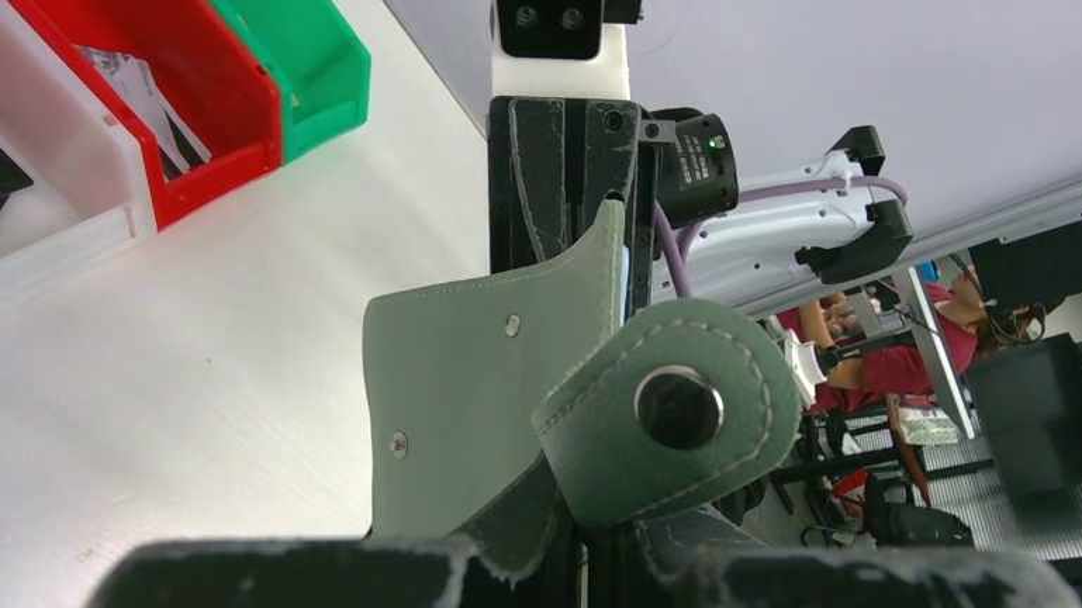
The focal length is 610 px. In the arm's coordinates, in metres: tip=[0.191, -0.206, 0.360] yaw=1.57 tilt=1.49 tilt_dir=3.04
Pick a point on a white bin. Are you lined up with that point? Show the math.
White bin: at (93, 162)
Spot straight below the gripper: (93, 586)
Error right in the picture ≈ -0.096 m
Error up in the picture ≈ 0.214 m
Picture right, in the arm's axes = (cos(yaw), sin(yaw)) = (cos(1.57), sin(1.57)) = (0.001, 1.000)
Picture up, in the arm's axes = (-sin(yaw), cos(yaw)) = (-1.000, 0.001)
Move = error right × picture right + error up × picture up = -0.096 × (0.001, 1.000) + 0.214 × (-1.000, 0.001) = (-0.214, -0.096) m
New position = tip + move = (0.191, -0.206) + (-0.214, -0.096) = (-0.023, -0.302) m
Length of the move = √((-0.214)² + (-0.096)²) = 0.235 m
Lined up (within 0.02 m)? 0.235 ≥ 0.02, so no
